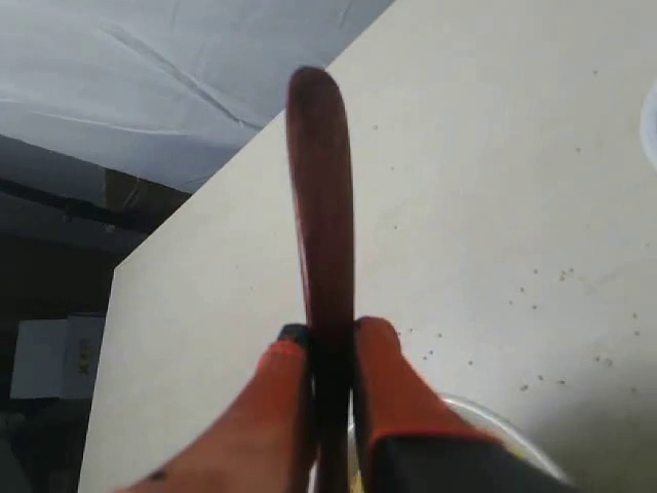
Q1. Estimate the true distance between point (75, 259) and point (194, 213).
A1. Somewhere around 105.0 cm.

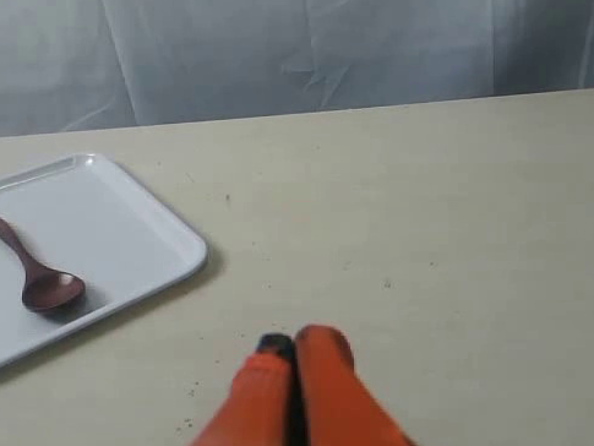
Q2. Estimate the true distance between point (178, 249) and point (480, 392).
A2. Somewhere around 24.7 cm.

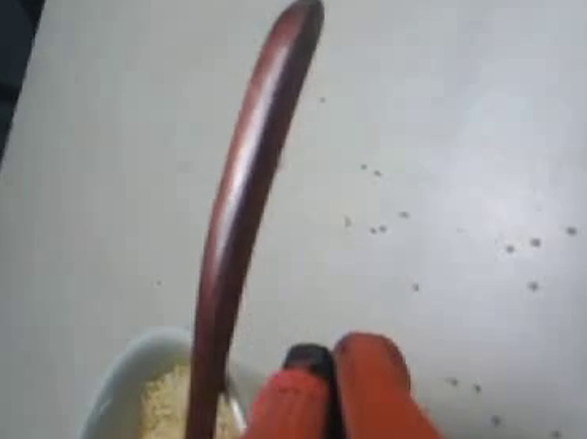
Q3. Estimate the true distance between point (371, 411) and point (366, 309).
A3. Somewhere around 11.8 cm.

